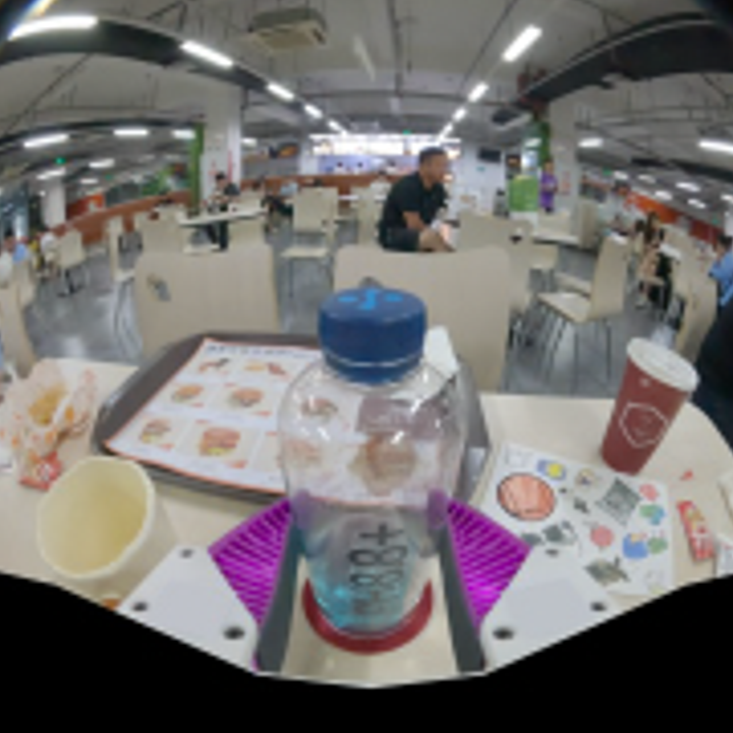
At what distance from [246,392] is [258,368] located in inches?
2.22

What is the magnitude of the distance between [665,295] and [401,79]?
5538mm

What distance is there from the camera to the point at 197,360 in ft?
1.572

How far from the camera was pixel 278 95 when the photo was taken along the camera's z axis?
4.733 m

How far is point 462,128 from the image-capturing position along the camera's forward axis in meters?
5.971

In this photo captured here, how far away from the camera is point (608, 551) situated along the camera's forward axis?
217 mm

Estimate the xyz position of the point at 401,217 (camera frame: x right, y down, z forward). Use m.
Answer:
(0.226, -0.984, 2.209)

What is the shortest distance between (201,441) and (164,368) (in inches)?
6.76

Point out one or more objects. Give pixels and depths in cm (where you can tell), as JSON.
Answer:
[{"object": "red ring", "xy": [368, 645]}, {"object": "red paper cup", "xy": [649, 405], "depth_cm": 25.1}, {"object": "white table", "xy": [568, 433], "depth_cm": 35.8}, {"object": "food bag", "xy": [50, 421]}, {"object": "printed paper liner", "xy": [221, 413], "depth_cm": 37.5}, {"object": "clear plastic water bottle", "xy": [368, 462]}]

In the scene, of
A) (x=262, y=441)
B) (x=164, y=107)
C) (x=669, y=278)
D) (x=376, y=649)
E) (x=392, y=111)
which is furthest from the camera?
(x=392, y=111)

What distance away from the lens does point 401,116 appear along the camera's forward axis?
6.033 m

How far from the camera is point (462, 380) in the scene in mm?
394

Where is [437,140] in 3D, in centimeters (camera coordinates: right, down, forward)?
(145.5, -468.0, 618.1)

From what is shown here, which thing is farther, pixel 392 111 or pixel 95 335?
pixel 392 111

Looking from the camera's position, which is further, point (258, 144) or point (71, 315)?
point (258, 144)

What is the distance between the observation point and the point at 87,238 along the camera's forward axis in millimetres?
4755

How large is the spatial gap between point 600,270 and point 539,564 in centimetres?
171.6

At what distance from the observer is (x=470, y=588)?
0.080 m
